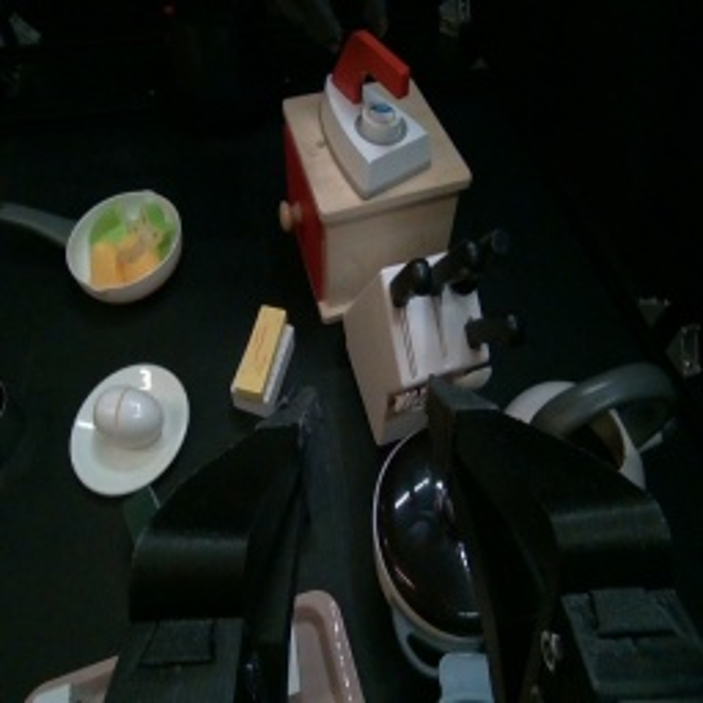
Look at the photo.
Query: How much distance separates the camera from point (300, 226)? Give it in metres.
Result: 0.489
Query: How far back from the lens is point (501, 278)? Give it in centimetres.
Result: 51.8
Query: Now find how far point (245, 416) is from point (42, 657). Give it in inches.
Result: 7.8
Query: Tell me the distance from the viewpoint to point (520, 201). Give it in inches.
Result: 23.8
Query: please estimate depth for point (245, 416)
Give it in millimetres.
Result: 410
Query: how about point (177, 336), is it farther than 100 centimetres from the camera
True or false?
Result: false
